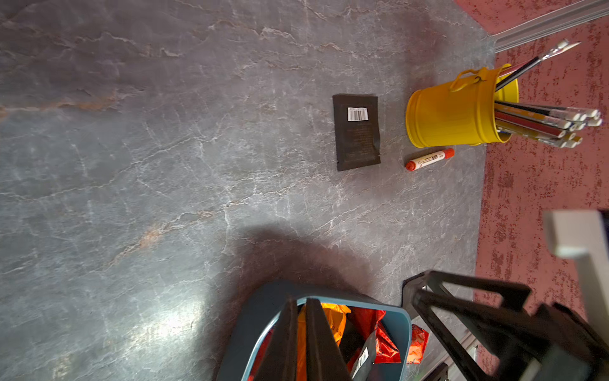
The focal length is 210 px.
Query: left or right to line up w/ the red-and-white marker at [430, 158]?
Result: right
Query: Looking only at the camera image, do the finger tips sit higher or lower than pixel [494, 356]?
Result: higher
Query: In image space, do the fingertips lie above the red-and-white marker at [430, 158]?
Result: no
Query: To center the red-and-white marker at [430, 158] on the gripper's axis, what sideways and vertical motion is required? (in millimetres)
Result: right: 228, down: 38
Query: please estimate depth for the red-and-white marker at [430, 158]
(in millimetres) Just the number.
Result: 379
